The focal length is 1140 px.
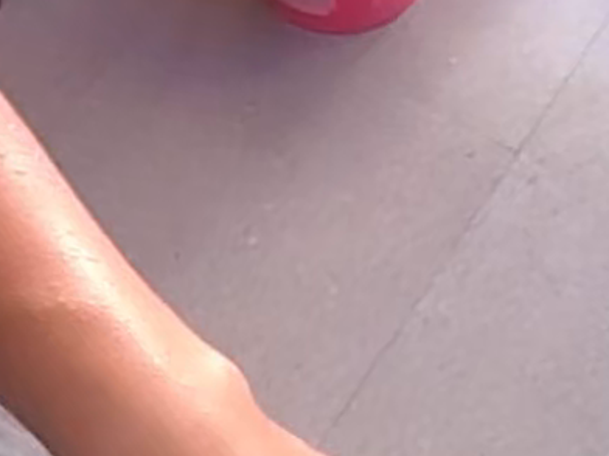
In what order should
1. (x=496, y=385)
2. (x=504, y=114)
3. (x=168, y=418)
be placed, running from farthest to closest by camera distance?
1. (x=504, y=114)
2. (x=496, y=385)
3. (x=168, y=418)

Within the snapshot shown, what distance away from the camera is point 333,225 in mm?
1639

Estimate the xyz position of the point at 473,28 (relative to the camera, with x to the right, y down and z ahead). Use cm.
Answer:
(26.3, -31.2, 176.9)

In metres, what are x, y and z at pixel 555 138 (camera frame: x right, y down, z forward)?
(0.364, -0.130, 1.645)

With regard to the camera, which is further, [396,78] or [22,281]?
[396,78]

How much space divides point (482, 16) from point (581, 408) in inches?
26.25

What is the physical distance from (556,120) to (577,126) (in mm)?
32

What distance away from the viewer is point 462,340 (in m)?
1.512

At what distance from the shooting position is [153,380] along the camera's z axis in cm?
32.1

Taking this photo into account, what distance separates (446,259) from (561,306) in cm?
16.8

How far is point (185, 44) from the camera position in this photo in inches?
73.06

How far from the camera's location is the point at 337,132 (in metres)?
1.720

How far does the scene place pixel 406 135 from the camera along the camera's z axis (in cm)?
169.0

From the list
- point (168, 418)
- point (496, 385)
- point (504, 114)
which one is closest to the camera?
point (168, 418)

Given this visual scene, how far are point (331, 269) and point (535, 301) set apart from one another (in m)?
0.283

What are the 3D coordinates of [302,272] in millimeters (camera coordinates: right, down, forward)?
(-3, 62, 1605)

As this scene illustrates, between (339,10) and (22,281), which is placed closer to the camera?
(22,281)

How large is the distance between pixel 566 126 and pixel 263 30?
1.634 ft

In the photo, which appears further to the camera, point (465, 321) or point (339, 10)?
point (339, 10)

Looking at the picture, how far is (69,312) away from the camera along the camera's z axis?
1.068 feet

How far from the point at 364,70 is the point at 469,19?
0.189m

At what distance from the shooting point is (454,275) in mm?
1564

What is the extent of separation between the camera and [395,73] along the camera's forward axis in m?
1.745
